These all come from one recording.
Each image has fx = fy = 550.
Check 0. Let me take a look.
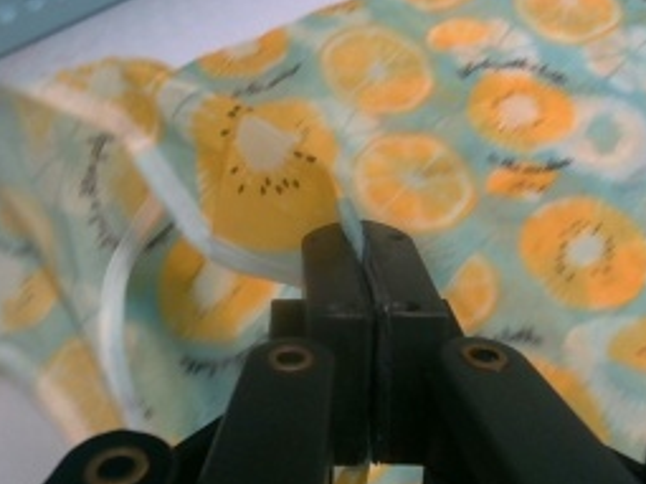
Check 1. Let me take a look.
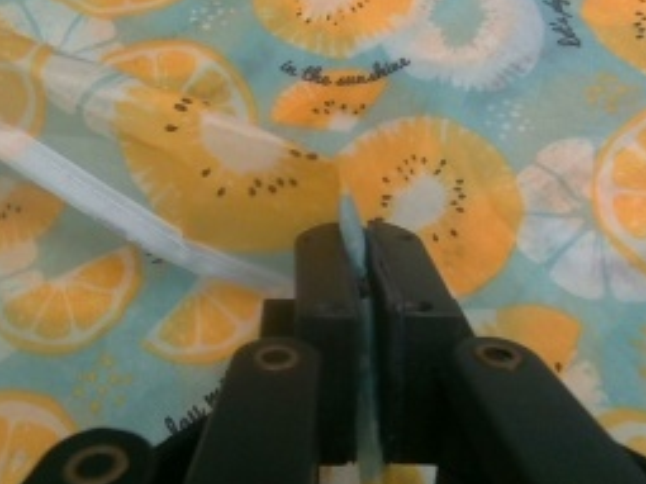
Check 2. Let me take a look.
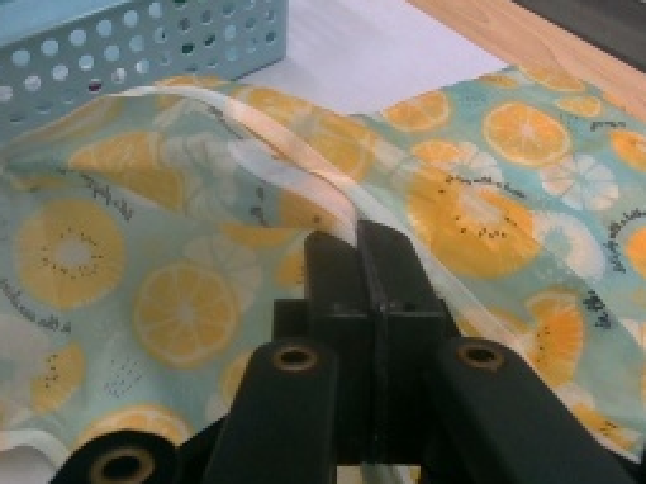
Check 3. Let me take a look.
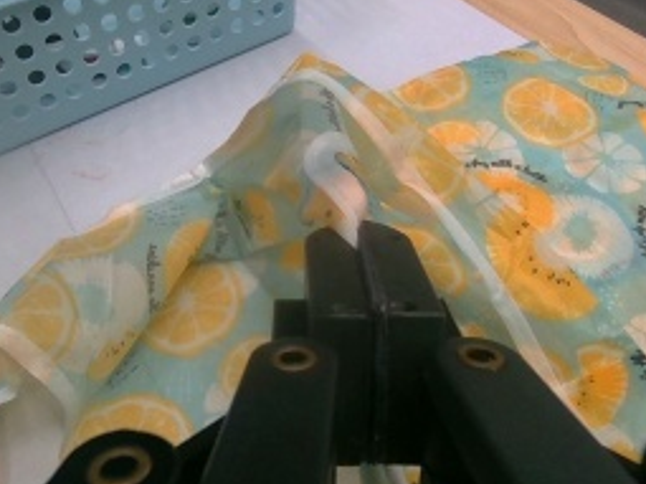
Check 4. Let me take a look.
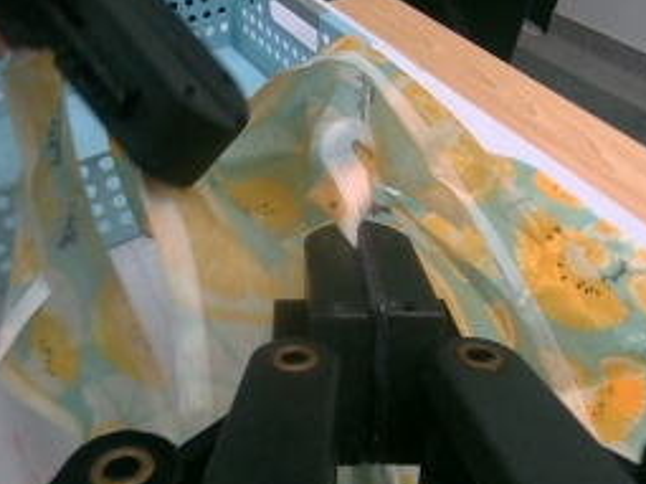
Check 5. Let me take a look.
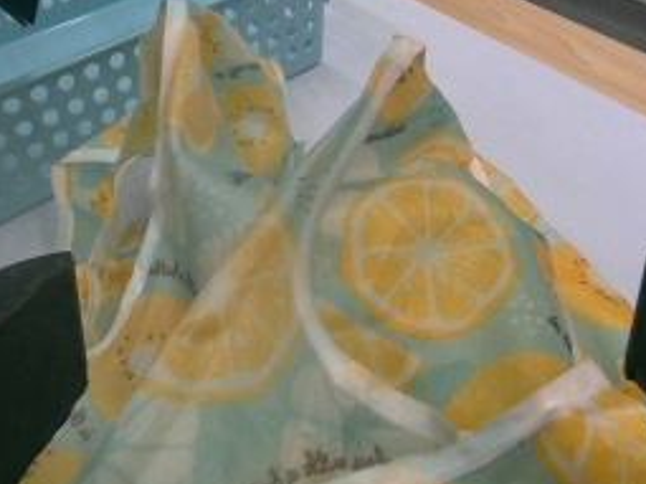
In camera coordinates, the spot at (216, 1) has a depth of 12 inches.
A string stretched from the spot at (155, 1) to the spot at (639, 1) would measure 60 inches.
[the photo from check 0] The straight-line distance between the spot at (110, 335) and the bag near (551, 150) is 8 inches.
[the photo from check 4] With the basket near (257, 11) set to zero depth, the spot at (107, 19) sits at -15 inches.
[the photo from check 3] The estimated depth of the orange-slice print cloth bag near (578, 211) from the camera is 11 inches.
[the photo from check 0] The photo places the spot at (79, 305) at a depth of 8 inches.
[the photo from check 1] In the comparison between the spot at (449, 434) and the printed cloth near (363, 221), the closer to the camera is the spot at (449, 434).
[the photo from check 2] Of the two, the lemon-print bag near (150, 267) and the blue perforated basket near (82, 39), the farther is the blue perforated basket.
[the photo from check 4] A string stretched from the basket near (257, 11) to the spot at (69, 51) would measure 16 inches.
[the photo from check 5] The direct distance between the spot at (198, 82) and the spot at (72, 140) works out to 6 inches.
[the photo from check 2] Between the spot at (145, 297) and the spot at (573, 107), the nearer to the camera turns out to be the spot at (145, 297).
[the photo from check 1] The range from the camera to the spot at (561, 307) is 5 inches.
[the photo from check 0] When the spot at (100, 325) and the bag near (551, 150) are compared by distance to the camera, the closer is the spot at (100, 325).
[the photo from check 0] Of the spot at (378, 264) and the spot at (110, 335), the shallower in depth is the spot at (378, 264).
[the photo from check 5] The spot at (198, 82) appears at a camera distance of 8 inches.
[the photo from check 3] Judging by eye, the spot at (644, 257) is 10 inches from the camera.
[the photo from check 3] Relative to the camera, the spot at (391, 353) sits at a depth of 3 inches.
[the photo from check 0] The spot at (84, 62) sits 11 inches from the camera.
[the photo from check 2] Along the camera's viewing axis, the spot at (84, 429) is 9 inches out.
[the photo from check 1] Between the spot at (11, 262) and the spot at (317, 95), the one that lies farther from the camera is the spot at (317, 95).
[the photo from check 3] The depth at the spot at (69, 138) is 12 inches.
